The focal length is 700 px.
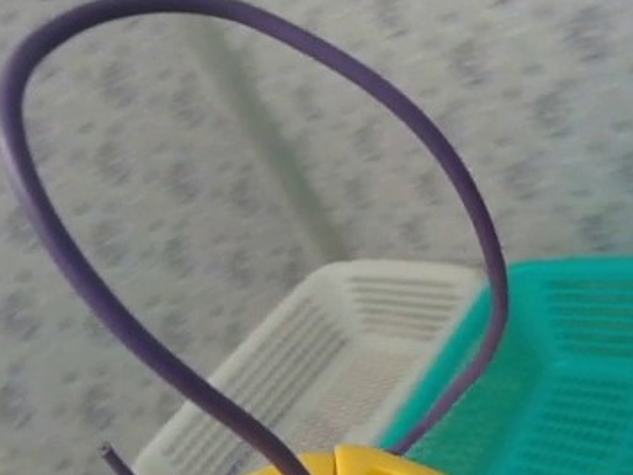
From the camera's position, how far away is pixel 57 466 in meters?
0.708

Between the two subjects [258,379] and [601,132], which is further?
[258,379]

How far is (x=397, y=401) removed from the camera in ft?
1.940

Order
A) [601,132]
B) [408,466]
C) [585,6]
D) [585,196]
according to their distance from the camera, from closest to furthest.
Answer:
[408,466] < [585,6] < [601,132] < [585,196]

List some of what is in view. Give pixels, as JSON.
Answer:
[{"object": "single purple cable", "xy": [139, 4]}]

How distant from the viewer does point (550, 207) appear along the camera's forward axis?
673 millimetres

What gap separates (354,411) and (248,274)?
0.215m

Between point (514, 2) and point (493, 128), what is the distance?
0.430 ft

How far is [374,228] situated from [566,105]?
333 millimetres

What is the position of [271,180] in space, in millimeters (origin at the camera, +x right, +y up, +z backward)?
(-58, 73, -885)

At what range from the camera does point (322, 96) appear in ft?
2.542

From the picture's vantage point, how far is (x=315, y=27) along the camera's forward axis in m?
0.714

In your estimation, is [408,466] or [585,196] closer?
[408,466]

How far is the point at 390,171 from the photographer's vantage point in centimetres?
78.3

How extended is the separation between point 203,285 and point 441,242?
0.283 m

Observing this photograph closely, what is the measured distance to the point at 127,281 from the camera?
0.761m

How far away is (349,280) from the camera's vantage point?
0.843m

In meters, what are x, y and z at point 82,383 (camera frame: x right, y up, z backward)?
(-0.243, -0.152, -0.727)
